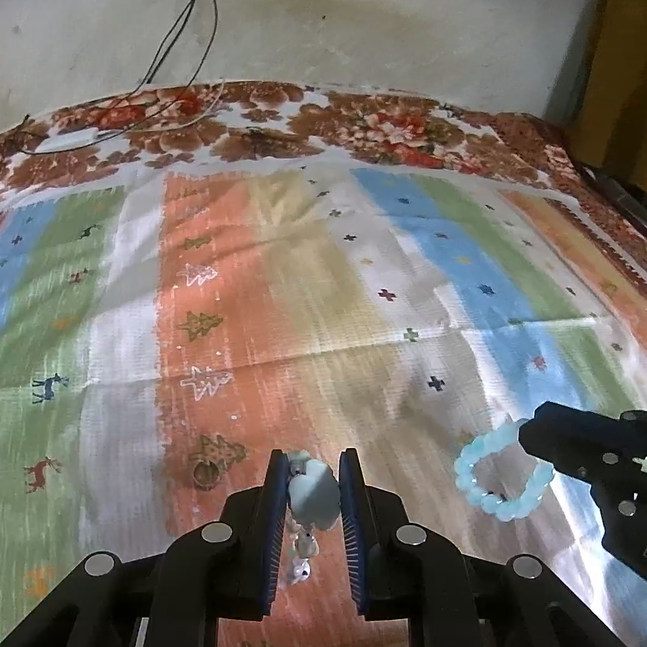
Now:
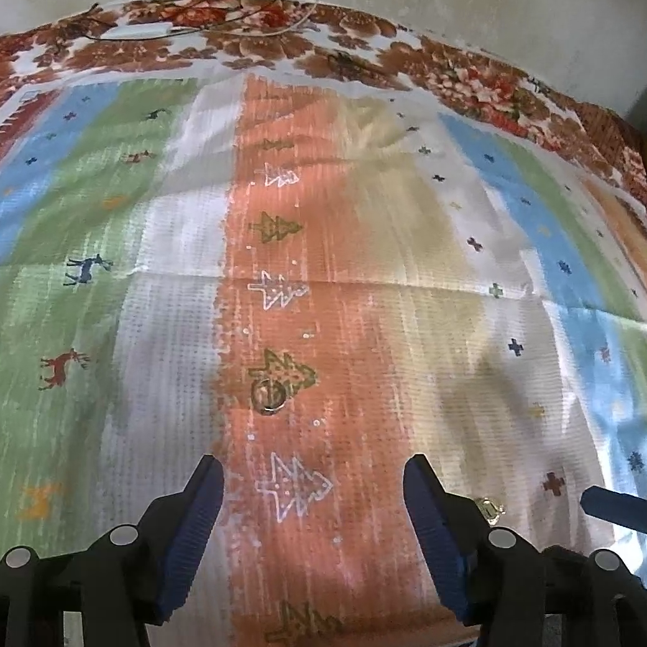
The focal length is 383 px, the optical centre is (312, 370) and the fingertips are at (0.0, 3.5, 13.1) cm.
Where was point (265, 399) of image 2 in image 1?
[203, 478]
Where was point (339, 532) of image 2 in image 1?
[282, 579]
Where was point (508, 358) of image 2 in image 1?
[428, 396]
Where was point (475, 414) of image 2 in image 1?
[399, 456]
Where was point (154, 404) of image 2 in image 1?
[116, 495]
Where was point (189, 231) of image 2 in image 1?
[127, 341]
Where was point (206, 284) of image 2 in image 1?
[146, 386]
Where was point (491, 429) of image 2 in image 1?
[419, 466]
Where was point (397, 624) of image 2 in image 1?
out of view
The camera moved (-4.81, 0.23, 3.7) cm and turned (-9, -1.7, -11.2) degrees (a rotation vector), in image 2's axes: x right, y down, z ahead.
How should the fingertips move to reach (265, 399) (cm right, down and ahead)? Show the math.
In image 1: (203, 478)
Lens distortion: too large to triangulate
Estimated depth ≈ 21.9 cm
Right of the camera = (x - centre x) × depth / focal length = (265 - 312) × 21.9 / 383 = -2.7 cm
Down from the camera = (y - centre y) × depth / focal length = (399 - 370) × 21.9 / 383 = 1.7 cm
From the fingertips = (right, down, depth) - fingertips = (-2.7, 1.7, 21.9) - (0.0, 3.5, 13.1) = (-2.7, -1.8, 8.8) cm
Would the fingertips close on that exact spot? no
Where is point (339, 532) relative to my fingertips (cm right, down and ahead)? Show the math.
In image 1: (282, 579)
Lens distortion: too large to triangulate
Estimated depth ≈ 19.2 cm
Right of the camera ≈ 1.5 cm
Down from the camera ≈ 8.7 cm
From the fingertips = (right, down, depth) - fingertips = (1.5, 8.7, 19.2) - (0.0, 3.5, 13.1) = (1.5, 5.2, 6.1) cm
Would the fingertips close on that exact spot? no
